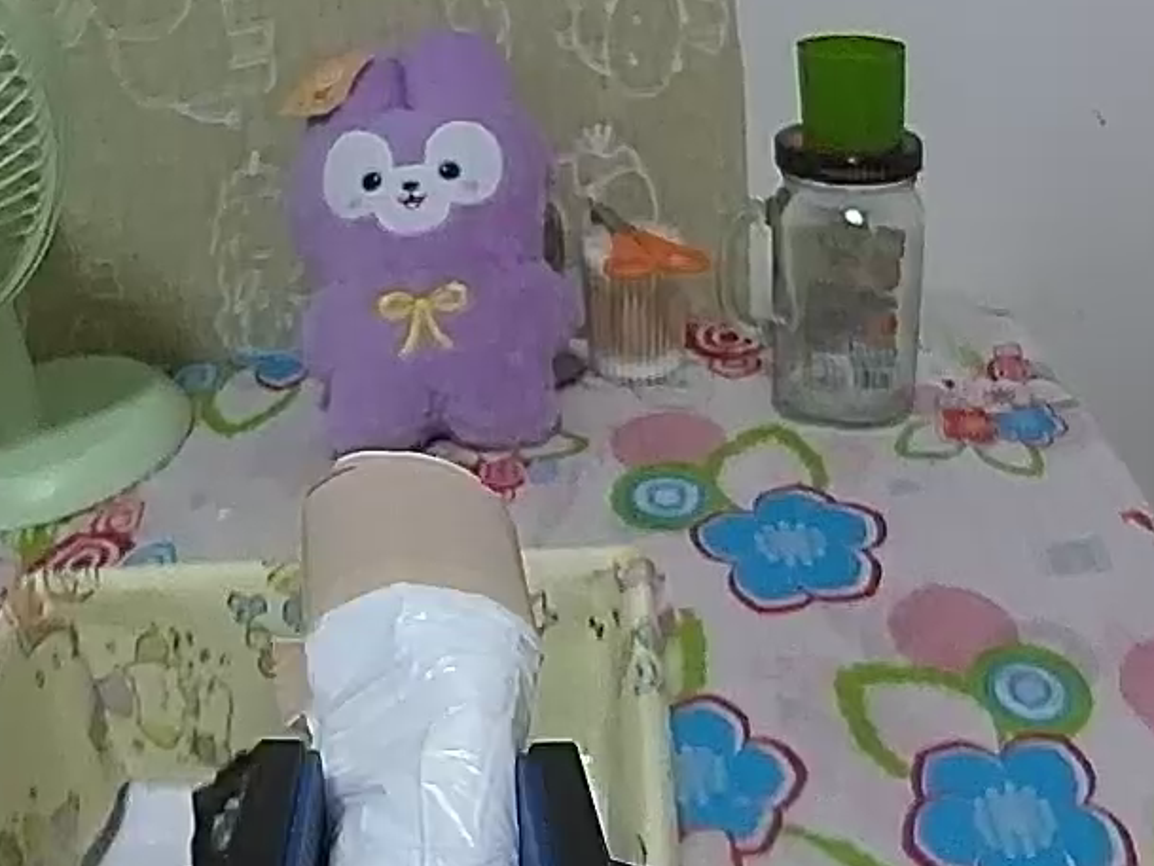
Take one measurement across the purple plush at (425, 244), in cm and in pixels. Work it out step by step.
Actual size: about 12.3 cm
Edges: (299, 255), (543, 234)
Apparent size = sqrt((543 - 299)^2 + (255 - 234)^2) = 245 px
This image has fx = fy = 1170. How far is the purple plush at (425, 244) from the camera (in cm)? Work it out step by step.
Depth = focal length * actual size / apparent size = 1170 * 12.3 / 245 = 58.7 cm
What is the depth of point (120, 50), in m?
0.630
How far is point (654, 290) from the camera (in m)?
0.591
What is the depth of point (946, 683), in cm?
39.2
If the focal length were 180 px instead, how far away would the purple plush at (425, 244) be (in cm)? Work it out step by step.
Depth = focal length * actual size / apparent size = 180 * 12.3 / 245 = 9.0 cm
